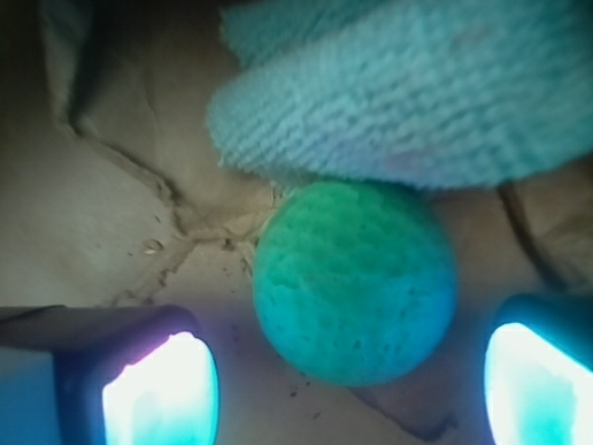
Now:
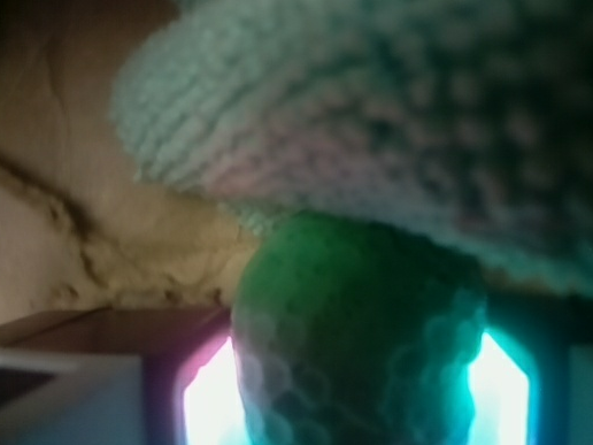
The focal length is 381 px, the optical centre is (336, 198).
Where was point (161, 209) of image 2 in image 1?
[223, 185]
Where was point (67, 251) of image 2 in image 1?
[157, 213]
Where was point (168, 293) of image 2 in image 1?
[227, 240]
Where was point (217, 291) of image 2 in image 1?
[257, 239]
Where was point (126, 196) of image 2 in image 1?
[200, 176]
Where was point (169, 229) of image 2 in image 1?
[228, 198]
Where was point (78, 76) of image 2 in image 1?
[166, 96]
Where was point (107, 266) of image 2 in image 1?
[189, 221]
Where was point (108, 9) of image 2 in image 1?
[184, 50]
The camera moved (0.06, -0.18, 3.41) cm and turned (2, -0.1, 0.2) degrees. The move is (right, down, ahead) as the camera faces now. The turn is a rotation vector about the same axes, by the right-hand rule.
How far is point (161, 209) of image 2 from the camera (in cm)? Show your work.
Same point in image 1: (223, 185)
Lens distortion: small
With the camera's turn undone = (223, 185) rotated by (-2, 0.1, -0.2) degrees = (224, 199)
Disparity in x = 224 - 161 = 63 px
Pixels from centre = 224 - 336 = -112 px
Depth = (focal length × move right - pixels from centre × move ahead) / disparity = (381 × 0.06 - (-112) × 3.41) / 63 = (22.86 - (-381.92)) / 63 = 404.78 / 63 = 6.4 cm
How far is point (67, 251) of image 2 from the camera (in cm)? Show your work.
Same point in image 1: (157, 213)
Lens distortion: too large to triangulate
Estimated depth ≈ 6.4 cm
